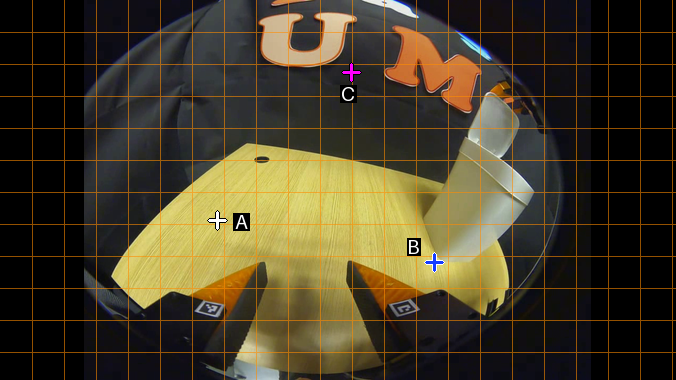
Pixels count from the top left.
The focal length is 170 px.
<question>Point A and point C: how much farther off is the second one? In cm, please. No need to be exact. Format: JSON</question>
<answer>{"result_cm": 17}</answer>
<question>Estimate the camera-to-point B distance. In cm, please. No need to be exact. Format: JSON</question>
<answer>{"result_cm": 30}</answer>
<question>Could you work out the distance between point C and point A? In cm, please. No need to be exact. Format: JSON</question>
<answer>{"result_cm": 61}</answer>
